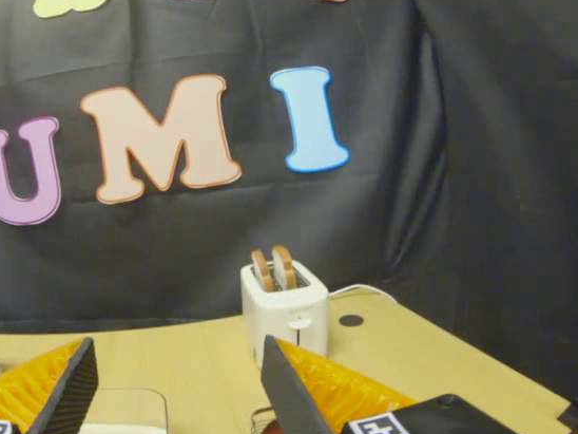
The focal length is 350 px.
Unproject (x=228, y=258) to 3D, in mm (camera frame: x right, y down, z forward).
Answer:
(-142, 112, 792)

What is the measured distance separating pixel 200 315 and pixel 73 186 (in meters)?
0.47

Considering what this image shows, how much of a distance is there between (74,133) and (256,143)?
1.431 ft

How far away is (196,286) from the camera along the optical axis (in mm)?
775

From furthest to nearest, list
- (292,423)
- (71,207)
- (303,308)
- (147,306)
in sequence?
(147,306)
(71,207)
(303,308)
(292,423)

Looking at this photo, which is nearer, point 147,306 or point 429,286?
point 147,306

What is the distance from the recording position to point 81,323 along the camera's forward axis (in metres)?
0.67

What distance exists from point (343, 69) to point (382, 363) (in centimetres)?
79.3

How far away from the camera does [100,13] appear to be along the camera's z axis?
603mm

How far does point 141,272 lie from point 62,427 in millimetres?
725

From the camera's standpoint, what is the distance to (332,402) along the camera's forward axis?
9.9 centimetres

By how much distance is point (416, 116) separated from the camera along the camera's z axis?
3.047 ft

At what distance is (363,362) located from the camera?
55.3 cm

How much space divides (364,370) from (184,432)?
317 millimetres

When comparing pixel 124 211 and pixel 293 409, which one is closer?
pixel 293 409

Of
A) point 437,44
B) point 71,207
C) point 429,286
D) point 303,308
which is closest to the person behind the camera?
point 303,308

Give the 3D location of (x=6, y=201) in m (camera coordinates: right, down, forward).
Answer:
(-0.659, -0.041, 0.596)

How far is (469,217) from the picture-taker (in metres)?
0.92

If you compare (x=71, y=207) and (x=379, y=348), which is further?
(x=71, y=207)

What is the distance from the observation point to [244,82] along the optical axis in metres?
0.76

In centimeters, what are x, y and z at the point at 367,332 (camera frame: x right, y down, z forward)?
(17.4, 26.0, 64.9)

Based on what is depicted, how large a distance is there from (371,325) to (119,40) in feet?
3.05

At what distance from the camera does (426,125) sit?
92.9 cm
